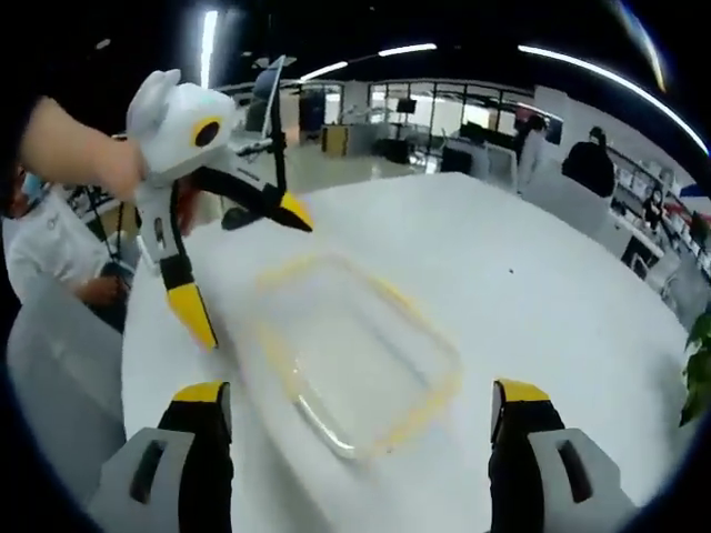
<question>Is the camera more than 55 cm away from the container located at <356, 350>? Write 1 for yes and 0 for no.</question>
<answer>0</answer>
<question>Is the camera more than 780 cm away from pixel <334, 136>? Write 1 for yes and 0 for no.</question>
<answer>0</answer>
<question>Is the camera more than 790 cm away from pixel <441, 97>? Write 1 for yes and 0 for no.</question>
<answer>0</answer>
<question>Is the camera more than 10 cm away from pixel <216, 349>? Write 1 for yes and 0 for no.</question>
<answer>1</answer>
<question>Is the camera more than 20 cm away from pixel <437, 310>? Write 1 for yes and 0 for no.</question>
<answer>1</answer>
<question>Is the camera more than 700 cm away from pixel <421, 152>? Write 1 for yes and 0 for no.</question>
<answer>0</answer>
